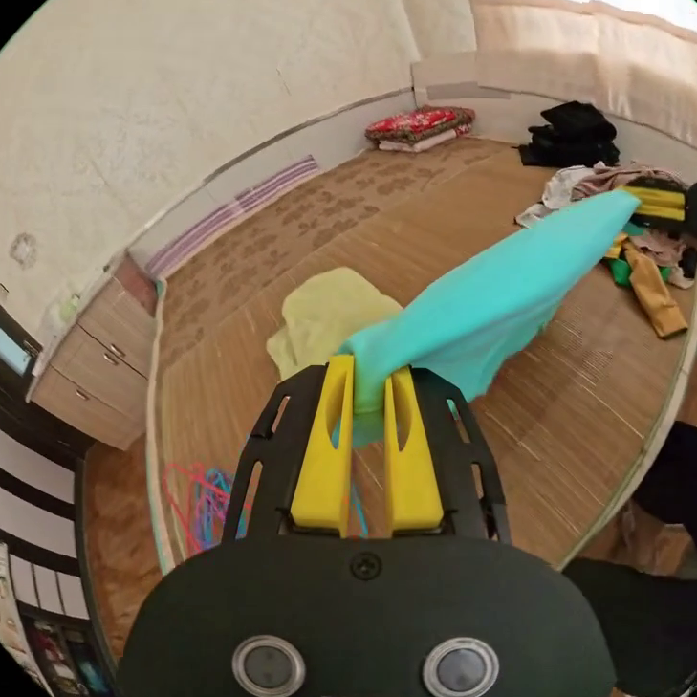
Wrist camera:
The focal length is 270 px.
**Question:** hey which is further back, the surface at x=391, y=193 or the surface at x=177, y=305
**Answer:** The surface at x=177, y=305

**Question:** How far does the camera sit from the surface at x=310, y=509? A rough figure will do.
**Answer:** 6 centimetres

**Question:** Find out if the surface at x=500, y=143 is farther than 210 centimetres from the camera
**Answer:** No

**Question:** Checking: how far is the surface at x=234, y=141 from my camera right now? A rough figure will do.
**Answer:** 129 centimetres

